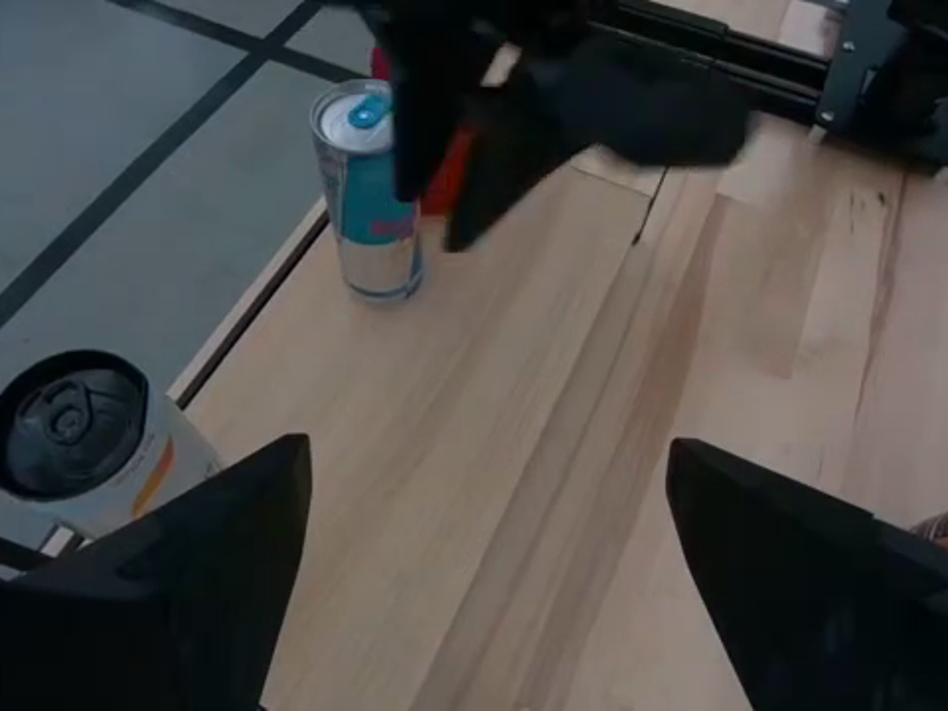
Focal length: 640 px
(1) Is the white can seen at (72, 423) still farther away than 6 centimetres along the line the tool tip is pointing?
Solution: yep
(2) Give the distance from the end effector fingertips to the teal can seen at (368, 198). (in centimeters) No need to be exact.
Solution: 25 centimetres
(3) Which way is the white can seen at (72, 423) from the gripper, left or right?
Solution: left
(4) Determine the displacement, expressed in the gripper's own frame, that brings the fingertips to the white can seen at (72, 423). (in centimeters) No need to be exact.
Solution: left 13 centimetres, then down 4 centimetres, then forward 9 centimetres
